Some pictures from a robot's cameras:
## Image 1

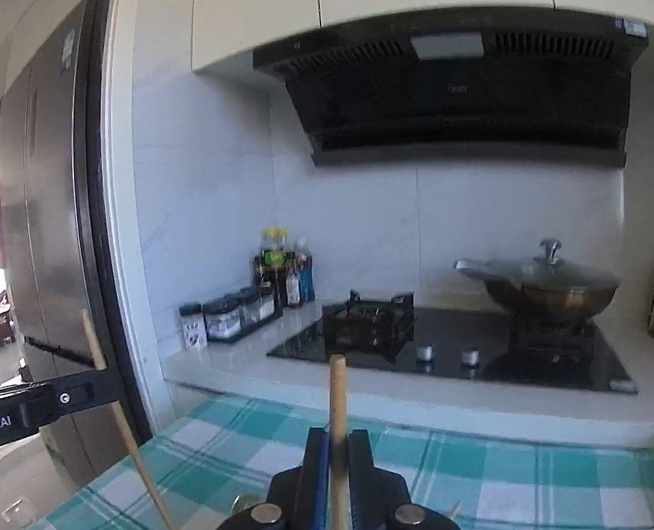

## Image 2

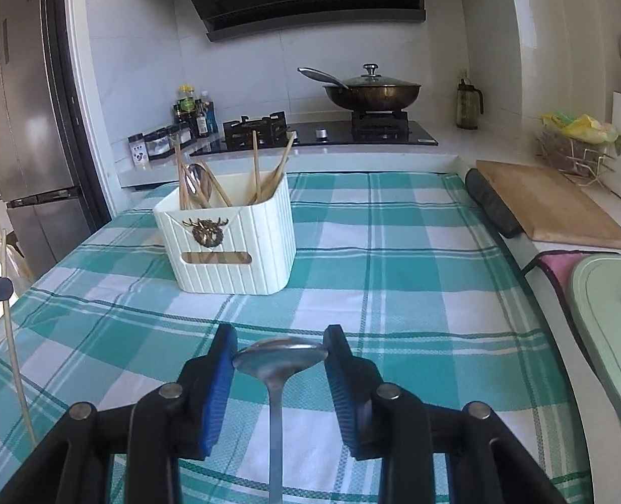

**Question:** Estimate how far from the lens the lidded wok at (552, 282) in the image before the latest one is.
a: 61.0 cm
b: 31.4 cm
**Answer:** a

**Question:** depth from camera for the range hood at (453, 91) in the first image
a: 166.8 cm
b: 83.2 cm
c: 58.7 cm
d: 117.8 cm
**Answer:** b

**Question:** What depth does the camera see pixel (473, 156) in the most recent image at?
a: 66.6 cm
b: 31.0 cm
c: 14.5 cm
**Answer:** a

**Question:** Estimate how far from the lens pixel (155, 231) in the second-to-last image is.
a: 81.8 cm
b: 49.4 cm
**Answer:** a

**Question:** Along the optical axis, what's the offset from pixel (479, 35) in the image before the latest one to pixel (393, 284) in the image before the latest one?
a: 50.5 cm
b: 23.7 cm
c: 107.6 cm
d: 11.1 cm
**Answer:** a

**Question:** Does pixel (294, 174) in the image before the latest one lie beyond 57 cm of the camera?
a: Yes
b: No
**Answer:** a

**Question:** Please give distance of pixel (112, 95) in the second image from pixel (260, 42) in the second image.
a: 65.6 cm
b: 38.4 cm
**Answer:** a

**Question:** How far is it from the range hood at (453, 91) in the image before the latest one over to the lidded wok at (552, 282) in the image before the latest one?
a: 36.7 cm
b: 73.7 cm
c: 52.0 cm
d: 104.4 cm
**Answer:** c

